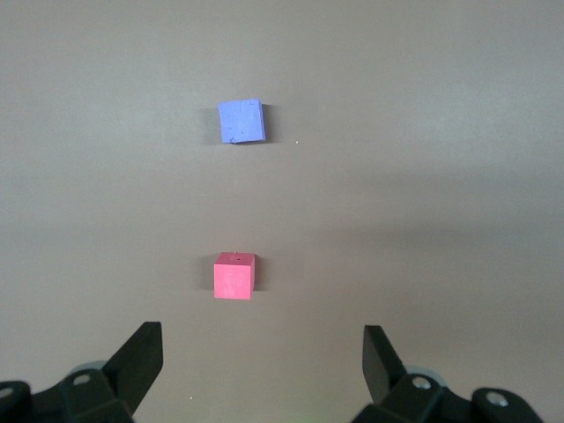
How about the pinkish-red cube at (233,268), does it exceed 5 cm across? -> yep
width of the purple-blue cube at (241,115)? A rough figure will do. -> 6 cm
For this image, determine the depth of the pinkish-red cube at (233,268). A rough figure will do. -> 55 cm
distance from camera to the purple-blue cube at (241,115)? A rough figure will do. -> 50 cm
